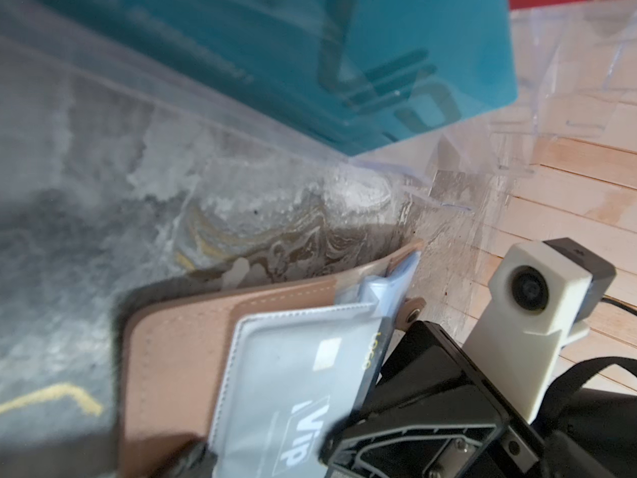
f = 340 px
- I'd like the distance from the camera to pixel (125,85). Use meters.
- About 0.062 m.
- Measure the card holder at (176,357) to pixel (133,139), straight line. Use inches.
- About 1.8 in.
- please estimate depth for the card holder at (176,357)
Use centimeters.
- About 8.3 cm.
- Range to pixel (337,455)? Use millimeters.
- About 139 mm.
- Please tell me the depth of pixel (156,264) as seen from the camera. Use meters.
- About 0.076 m.
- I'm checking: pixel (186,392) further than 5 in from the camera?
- No.
